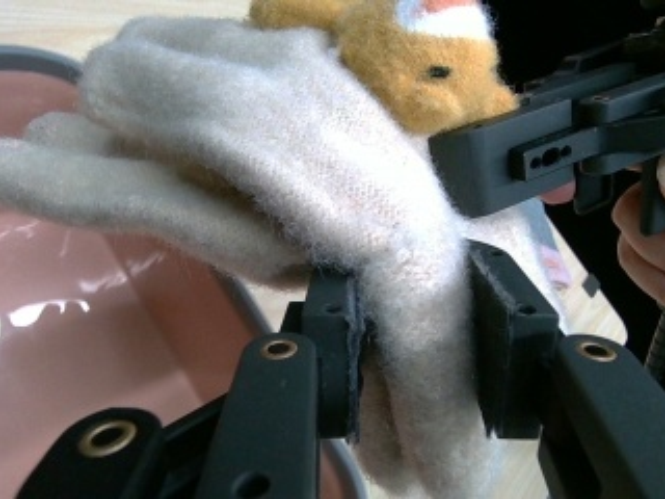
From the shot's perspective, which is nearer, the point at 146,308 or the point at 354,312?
the point at 354,312

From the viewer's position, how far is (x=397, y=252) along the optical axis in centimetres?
8.3

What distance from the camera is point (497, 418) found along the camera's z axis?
0.077 metres

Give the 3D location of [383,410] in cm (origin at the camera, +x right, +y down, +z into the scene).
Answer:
(1.1, 3.3, 9.3)

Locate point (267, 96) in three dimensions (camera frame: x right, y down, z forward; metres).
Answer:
(-0.013, -0.032, 0.094)

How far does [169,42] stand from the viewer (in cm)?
10.1

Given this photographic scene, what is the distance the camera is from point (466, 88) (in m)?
0.119

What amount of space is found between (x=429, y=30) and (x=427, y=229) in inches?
2.42

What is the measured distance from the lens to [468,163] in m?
0.115

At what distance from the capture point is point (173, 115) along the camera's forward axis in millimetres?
90

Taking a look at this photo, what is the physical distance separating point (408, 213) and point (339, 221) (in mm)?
13

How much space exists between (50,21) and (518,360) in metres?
0.396

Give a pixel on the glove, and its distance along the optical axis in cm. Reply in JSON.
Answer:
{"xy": [273, 198], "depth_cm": 8.5}

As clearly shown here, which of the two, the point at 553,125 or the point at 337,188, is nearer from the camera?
the point at 337,188

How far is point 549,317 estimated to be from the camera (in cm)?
6.9

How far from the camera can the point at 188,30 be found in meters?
0.102

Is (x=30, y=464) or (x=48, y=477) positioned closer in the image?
(x=48, y=477)

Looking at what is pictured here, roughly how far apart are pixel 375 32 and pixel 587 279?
1.929ft
